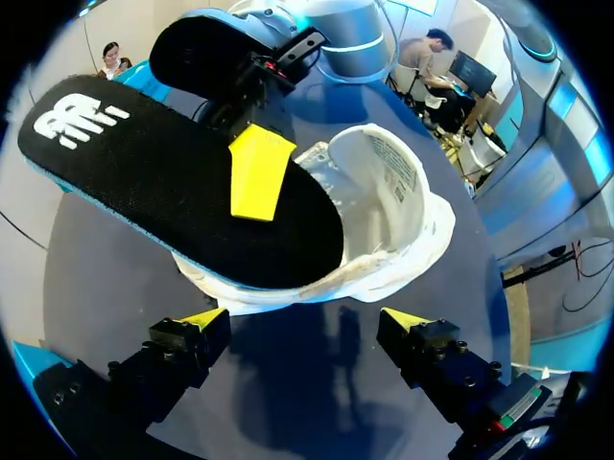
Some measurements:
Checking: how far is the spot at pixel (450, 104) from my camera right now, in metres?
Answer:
1.299
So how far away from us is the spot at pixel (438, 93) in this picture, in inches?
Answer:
46.2
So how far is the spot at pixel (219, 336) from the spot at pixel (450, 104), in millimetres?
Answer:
2328
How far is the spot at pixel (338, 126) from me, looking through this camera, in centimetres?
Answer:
32.2
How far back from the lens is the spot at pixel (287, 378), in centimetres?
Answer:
16.7
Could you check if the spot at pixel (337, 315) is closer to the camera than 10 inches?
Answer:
yes
